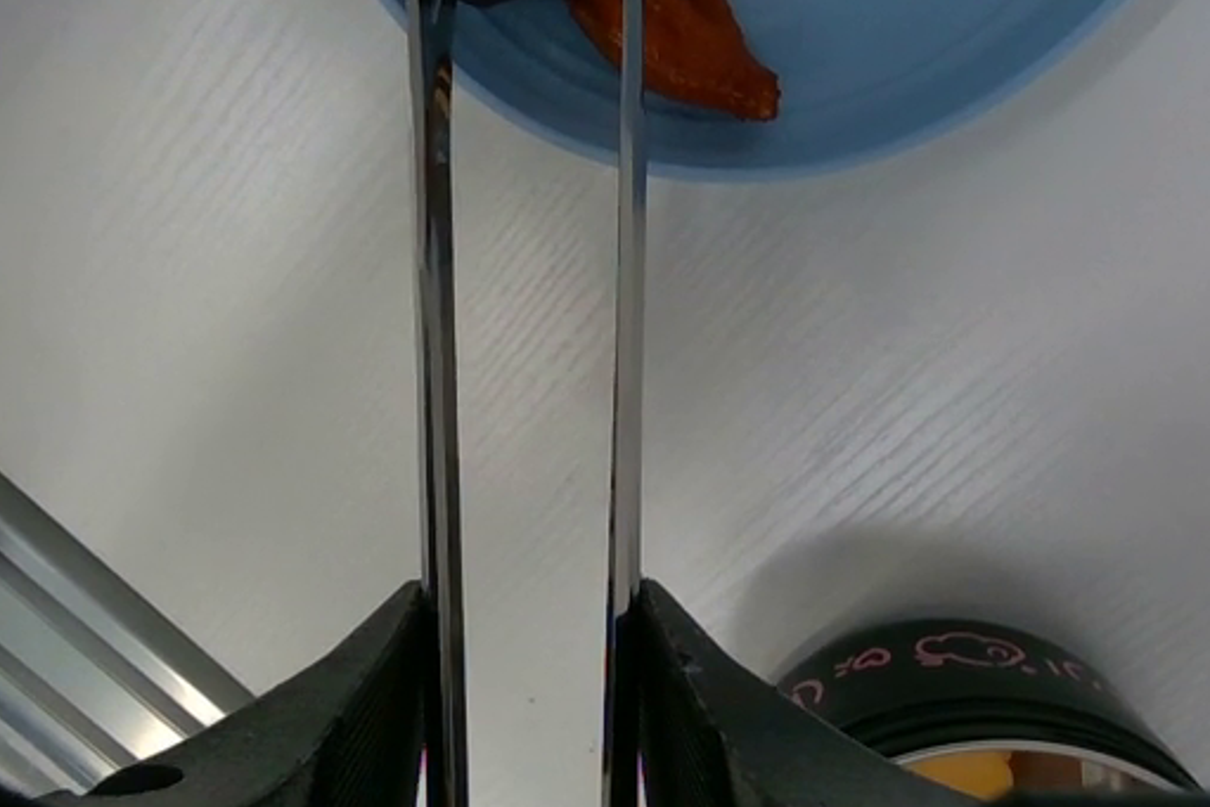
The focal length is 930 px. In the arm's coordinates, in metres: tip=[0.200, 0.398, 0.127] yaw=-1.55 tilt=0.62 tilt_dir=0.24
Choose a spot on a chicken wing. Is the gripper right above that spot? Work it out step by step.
Chicken wing: at (685, 34)
Going straight down, the gripper lands at: (595, 432)
Error right in the picture ~ 0.021 m
Error up in the picture ~ 0.098 m
Picture right, in the arm's axes = (cos(yaw), sin(yaw)) = (cos(-1.55), sin(-1.55)) = (0.021, -1.000)
Picture up, in the arm's axes = (-sin(yaw), cos(yaw)) = (1.000, 0.021)
Move = error right * picture right + error up * picture up = 0.021 * (0.021, -1.000) + 0.098 * (1.000, 0.021) = (0.098, -0.019) m
Goal = tip + move = (0.200, 0.398) + (0.098, -0.019) = (0.298, 0.379) m
Distance to move = sqrt(0.098**2 + (-0.019)**2) = 0.100 m
Lined up (within 0.02 m)? 0.100 >= 0.02, so no
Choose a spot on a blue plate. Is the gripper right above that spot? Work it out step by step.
Blue plate: at (934, 8)
Going straight down, the gripper lands at: (595, 432)
Error right in the picture ~ 0.076 m
Error up in the picture ~ 0.104 m
Picture right, in the arm's axes = (cos(yaw), sin(yaw)) = (cos(-1.55), sin(-1.55)) = (0.021, -1.000)
Picture up, in the arm's axes = (-sin(yaw), cos(yaw)) = (1.000, 0.021)
Move = error right * picture right + error up * picture up = 0.076 * (0.021, -1.000) + 0.104 * (1.000, 0.021) = (0.106, -0.074) m
Goal = tip + move = (0.200, 0.398) + (0.106, -0.074) = (0.306, 0.324) m
Distance to move = sqrt(0.106**2 + (-0.074)**2) = 0.129 m
Lined up (within 0.02 m)? 0.129 >= 0.02, so no
